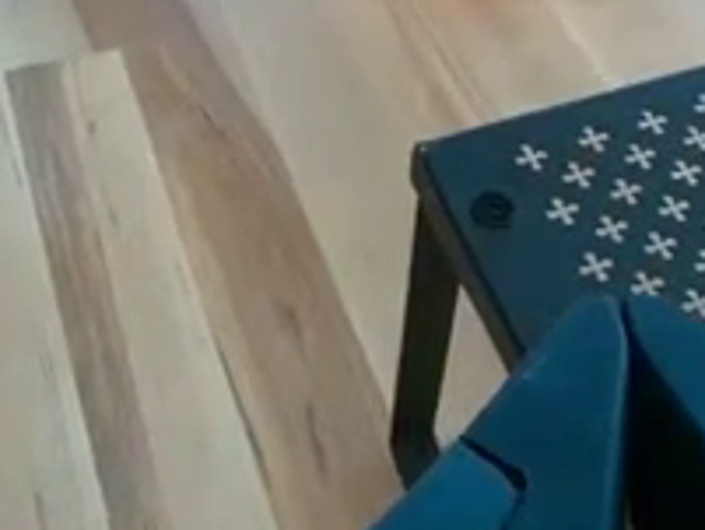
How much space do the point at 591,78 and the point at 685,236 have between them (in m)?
0.23

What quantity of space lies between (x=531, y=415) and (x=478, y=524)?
0.051ft

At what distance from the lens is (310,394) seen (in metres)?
0.38

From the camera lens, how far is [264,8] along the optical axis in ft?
1.61

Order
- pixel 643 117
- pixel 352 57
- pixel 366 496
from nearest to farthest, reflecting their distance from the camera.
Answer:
pixel 643 117 < pixel 366 496 < pixel 352 57

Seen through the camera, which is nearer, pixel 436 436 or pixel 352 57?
pixel 436 436

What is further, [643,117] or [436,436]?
[436,436]

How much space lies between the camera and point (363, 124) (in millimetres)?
449

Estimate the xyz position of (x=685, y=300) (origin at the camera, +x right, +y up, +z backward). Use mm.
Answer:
(70, -8, -233)

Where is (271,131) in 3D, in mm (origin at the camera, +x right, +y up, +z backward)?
(-30, 52, -447)

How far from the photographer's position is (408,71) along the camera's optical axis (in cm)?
46.6

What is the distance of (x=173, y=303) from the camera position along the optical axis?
0.40 m

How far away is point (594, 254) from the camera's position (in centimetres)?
23.9

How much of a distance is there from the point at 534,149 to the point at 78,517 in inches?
7.26

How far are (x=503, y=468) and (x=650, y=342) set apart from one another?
0.03 meters

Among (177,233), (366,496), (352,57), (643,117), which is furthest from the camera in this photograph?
(352,57)

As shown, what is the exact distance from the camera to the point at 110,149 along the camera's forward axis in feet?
1.45

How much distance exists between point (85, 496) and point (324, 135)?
6.30 inches

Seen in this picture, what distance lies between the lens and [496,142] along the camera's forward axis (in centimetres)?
25.7

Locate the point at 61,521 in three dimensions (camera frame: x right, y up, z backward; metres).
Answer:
(-0.082, -0.073, -0.355)

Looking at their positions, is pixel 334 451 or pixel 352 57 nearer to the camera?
pixel 334 451

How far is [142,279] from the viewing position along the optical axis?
16.03 inches

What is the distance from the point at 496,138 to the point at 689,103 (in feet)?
0.16
